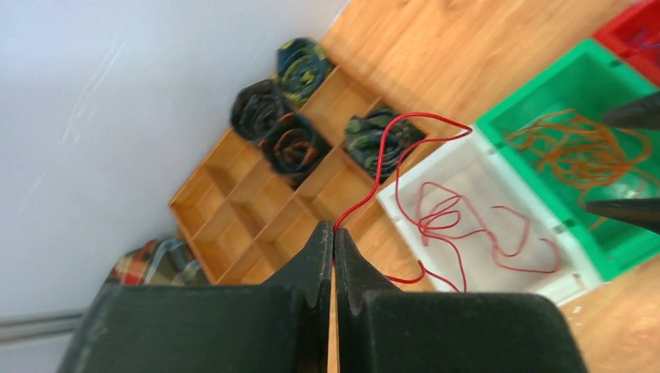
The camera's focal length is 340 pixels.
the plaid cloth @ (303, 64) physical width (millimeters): 81
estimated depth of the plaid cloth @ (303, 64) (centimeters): 49.3
